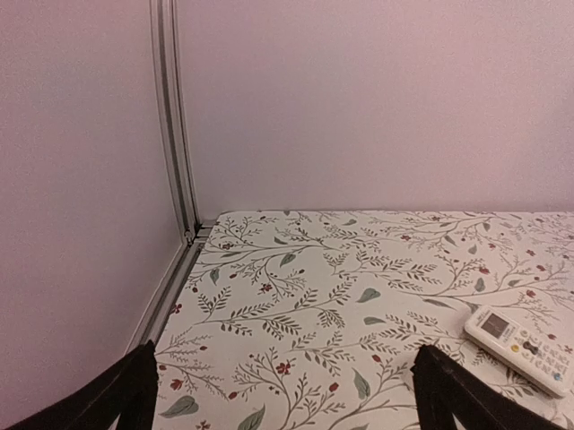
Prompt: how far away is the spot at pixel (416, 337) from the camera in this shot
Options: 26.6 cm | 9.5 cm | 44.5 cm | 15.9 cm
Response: 26.6 cm

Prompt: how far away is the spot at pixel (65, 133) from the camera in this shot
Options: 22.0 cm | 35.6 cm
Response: 22.0 cm

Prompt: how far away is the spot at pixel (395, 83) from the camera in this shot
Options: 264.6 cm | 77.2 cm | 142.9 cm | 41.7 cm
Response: 41.7 cm

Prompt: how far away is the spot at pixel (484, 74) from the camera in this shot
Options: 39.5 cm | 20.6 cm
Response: 39.5 cm

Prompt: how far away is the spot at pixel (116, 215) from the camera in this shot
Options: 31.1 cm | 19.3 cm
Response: 31.1 cm

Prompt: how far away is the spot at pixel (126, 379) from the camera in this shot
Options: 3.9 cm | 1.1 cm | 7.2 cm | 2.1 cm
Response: 7.2 cm

